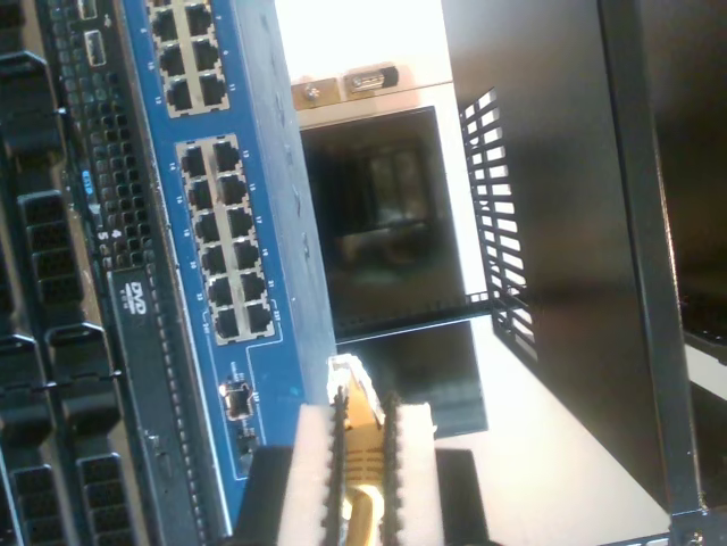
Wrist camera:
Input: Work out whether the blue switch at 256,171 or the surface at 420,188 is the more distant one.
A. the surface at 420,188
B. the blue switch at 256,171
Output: A
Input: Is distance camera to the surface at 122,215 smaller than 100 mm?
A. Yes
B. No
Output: B
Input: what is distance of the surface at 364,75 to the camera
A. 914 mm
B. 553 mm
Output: A
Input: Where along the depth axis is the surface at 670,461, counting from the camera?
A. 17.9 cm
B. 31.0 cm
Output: B
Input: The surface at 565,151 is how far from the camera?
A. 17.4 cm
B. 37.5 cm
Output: B
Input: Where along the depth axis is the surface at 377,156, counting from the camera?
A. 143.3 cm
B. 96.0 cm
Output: B
